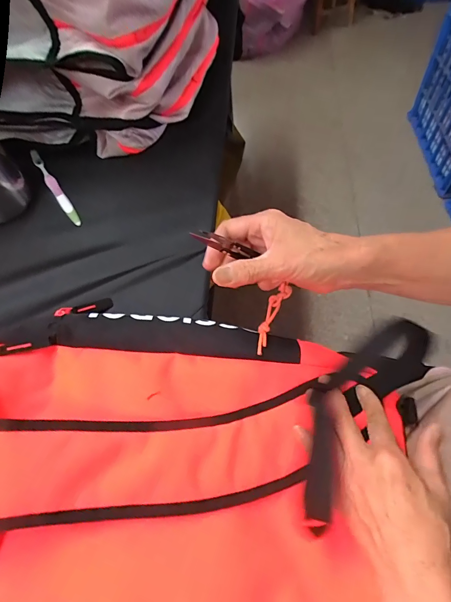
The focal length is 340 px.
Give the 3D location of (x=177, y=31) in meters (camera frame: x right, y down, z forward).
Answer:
(-0.067, -0.372, 0.466)

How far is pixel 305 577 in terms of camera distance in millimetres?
277

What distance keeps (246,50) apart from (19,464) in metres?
2.51

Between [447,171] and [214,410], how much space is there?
1524 mm

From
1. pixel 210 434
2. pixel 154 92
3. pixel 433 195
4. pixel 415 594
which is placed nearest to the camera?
pixel 415 594

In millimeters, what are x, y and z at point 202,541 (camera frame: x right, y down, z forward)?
(-20, 211, 295)

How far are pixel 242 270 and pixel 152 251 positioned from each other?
0.702ft

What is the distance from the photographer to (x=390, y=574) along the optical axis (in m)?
0.24

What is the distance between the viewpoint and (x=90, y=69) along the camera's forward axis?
40.7 centimetres

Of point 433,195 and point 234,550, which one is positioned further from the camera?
point 433,195

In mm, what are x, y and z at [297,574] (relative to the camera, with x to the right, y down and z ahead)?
(60, 226, 279)

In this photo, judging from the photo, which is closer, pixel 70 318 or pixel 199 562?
pixel 199 562

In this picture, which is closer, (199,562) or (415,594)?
(415,594)

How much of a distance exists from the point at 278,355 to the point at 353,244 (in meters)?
0.14

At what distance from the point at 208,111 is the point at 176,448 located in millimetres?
501

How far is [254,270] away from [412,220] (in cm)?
140.5

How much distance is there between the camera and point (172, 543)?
11.55 inches

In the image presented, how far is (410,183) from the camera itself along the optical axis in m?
1.41

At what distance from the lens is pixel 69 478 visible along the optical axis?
0.28m

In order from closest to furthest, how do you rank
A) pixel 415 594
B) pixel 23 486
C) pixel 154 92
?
pixel 415 594 < pixel 23 486 < pixel 154 92

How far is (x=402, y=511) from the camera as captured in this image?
9.93 inches

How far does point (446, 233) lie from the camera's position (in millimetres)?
309

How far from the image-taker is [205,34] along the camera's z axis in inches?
23.26
